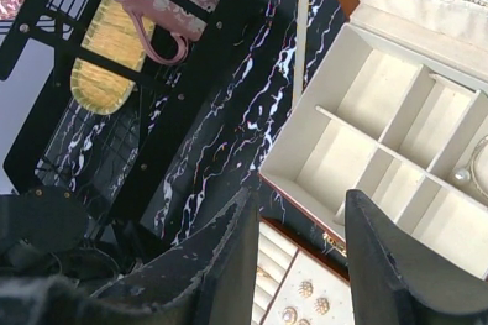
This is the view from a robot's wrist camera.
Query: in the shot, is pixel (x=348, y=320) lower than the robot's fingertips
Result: Yes.
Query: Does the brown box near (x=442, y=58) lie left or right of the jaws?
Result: Right.
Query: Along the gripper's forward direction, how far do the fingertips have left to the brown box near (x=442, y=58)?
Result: 216 mm.
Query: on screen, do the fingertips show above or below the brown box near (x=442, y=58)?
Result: Below.
